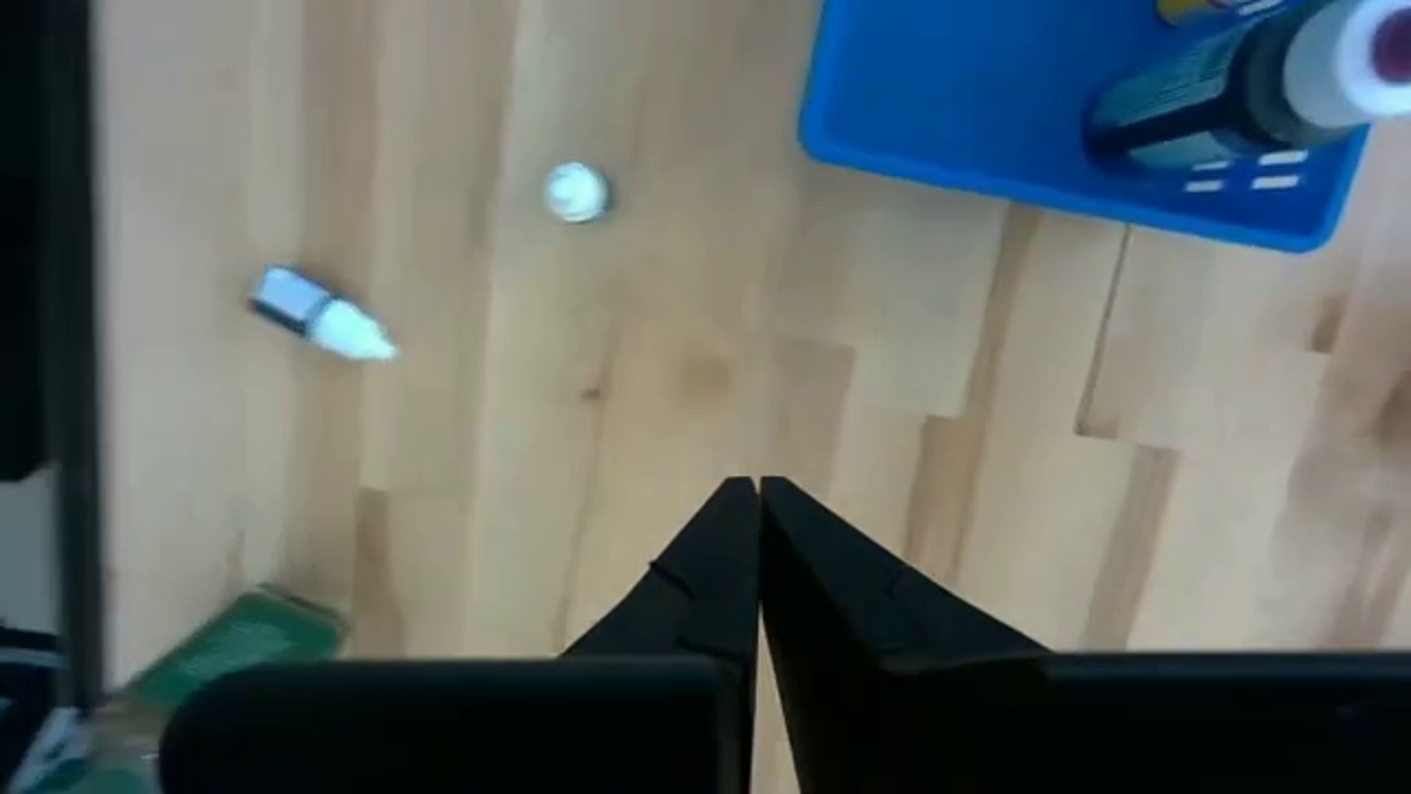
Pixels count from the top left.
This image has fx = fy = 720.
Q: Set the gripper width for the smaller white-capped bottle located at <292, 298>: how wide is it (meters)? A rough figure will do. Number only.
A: 0.02
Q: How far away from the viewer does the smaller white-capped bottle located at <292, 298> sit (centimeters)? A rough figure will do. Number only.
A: 24
